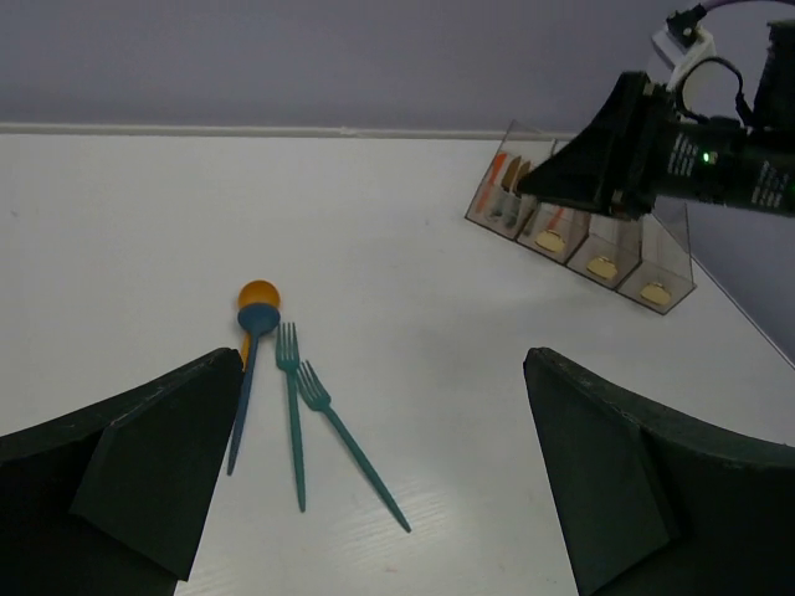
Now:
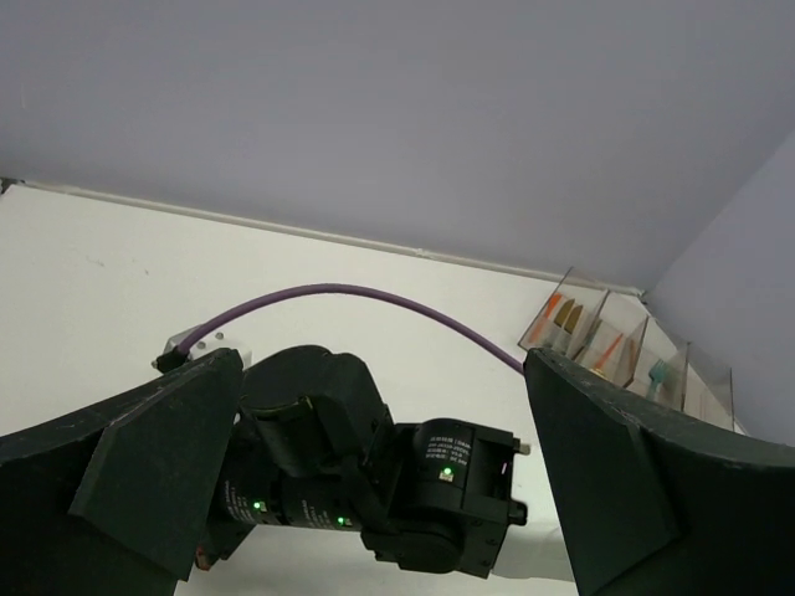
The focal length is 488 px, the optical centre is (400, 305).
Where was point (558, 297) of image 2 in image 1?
[503, 157]
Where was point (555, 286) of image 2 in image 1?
[498, 144]
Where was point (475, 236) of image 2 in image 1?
[402, 103]
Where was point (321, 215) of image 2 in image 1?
[218, 108]
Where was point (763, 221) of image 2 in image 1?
[715, 32]
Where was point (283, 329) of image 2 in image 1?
[198, 253]
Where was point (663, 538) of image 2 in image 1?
on the gripper
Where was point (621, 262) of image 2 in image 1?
[566, 106]
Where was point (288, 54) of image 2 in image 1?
out of view
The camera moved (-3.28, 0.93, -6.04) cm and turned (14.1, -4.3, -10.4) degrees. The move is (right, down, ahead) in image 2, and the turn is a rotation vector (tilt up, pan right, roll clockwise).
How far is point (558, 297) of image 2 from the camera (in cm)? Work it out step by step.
In image 1: (503, 157)
Lens distortion: small
Corrected for the turn = (503, 157) rotated by (-14.1, 4.3, 10.4) degrees = (551, 303)
Shift in x = 551 − 558 = -7 px, too small to triangulate
Depth by eye ≈ 89.3 cm
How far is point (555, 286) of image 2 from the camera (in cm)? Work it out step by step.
In image 1: (498, 144)
Lens distortion: small
Corrected for the turn = (498, 144) rotated by (-14.1, 4.3, 10.4) degrees = (548, 290)
Shift in x = 548 − 555 = -7 px, too small to triangulate
Depth by eye ≈ 94.2 cm
